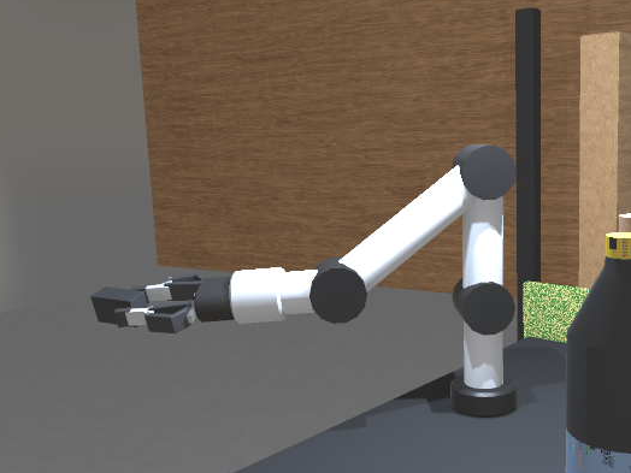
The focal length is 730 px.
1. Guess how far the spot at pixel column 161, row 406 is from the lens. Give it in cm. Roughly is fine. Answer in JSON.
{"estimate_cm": 285}
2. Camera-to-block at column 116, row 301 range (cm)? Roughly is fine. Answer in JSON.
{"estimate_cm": 98}
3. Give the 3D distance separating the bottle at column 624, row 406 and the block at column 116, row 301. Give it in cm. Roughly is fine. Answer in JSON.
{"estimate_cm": 67}
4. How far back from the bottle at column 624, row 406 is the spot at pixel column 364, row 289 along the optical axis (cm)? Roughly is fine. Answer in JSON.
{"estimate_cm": 40}
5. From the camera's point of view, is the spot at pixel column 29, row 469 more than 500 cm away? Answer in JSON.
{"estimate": false}
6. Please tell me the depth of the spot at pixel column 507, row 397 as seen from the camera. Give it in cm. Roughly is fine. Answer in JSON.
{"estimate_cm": 98}
